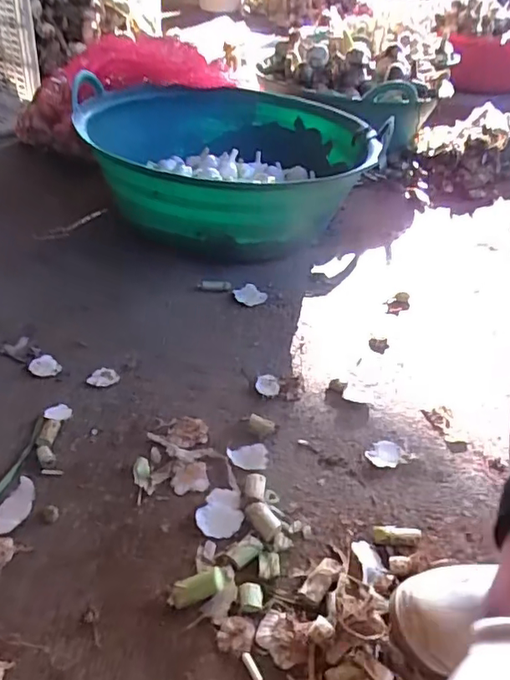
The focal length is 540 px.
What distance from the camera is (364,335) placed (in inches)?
31.55

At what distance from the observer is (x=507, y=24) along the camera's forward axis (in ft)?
6.13

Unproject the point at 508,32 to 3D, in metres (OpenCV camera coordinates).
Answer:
(0.874, -1.058, 1.857)

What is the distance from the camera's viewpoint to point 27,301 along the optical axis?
2.515 feet

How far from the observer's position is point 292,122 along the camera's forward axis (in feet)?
3.73

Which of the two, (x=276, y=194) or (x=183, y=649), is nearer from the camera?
(x=183, y=649)

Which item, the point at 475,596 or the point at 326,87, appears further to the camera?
the point at 326,87

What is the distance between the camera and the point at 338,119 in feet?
3.67

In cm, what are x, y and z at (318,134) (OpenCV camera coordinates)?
(13.5, -43.8, 114.9)

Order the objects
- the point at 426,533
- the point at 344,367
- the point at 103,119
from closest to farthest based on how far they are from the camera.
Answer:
1. the point at 426,533
2. the point at 344,367
3. the point at 103,119

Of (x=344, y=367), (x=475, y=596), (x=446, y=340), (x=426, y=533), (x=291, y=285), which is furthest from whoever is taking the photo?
(x=291, y=285)

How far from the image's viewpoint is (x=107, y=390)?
651 mm

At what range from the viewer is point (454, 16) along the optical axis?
175.0 centimetres

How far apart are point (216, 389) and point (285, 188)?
1.027 feet

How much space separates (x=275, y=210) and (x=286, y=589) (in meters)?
0.54

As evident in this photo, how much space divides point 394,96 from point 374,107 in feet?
0.20

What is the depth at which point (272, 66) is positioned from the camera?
1460 millimetres

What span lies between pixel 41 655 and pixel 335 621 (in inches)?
9.06

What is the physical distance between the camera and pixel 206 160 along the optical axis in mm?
1066

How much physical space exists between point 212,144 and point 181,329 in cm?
60.1

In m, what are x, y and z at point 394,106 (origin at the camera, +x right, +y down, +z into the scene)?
(0.307, -0.516, 1.190)

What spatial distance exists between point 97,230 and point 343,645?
818 mm

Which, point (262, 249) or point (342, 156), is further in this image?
point (342, 156)
